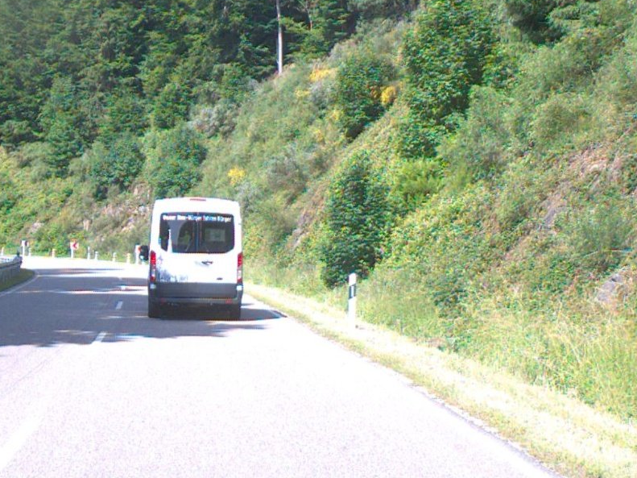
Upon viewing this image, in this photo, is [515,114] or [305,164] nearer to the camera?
[515,114]

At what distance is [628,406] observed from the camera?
13.9 m

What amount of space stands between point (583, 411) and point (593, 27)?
26.2 metres

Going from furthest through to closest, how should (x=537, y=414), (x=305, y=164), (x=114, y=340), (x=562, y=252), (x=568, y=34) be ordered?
(x=305, y=164)
(x=568, y=34)
(x=562, y=252)
(x=114, y=340)
(x=537, y=414)

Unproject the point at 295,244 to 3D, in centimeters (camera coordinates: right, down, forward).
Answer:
(-99, 25, 5748)

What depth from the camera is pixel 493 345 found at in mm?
19706

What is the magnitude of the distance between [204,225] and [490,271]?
599 cm

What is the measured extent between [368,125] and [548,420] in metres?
56.9

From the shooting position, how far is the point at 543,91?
37028mm

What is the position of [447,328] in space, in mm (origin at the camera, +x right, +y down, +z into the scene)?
(2495, 1652, 25353)

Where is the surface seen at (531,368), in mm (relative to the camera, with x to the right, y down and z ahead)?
(2712, 1573, 16703)

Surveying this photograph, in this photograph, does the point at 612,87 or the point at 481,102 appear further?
the point at 481,102

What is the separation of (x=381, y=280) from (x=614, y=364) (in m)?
19.7

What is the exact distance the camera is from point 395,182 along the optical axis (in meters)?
44.5

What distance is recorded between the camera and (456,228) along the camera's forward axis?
1300 inches

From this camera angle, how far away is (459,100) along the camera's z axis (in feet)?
154

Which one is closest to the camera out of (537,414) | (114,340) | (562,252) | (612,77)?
(537,414)

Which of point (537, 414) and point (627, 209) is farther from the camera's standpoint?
point (627, 209)

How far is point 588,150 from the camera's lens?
28798 millimetres

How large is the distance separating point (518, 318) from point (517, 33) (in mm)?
27670

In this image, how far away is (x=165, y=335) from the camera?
2228 centimetres

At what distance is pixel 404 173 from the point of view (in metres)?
44.2

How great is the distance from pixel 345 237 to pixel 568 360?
22.7 metres
